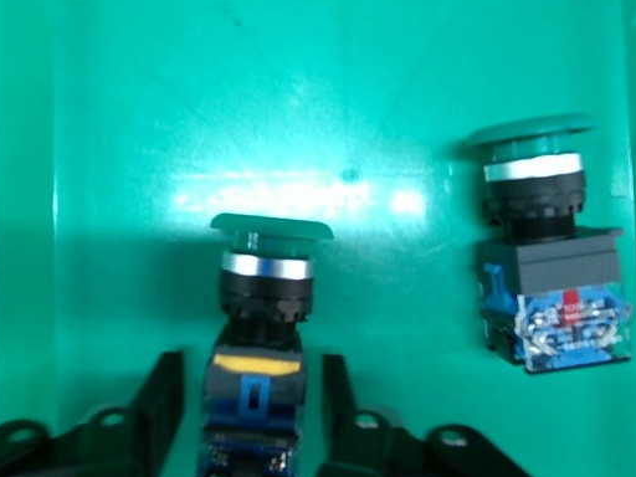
Prompt: Homework: in the wrist camera image, how far above or below the gripper axis is the green tray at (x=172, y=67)?
1) 10.9 cm down
2) 10.9 cm up
Response: 2

Prompt: Align with the green tray: left or right?
1) right
2) left
Response: 2

Prompt: how far away is the green tray from the camera in this shot
1) 8.4 cm
2) 17.6 cm
Response: 2

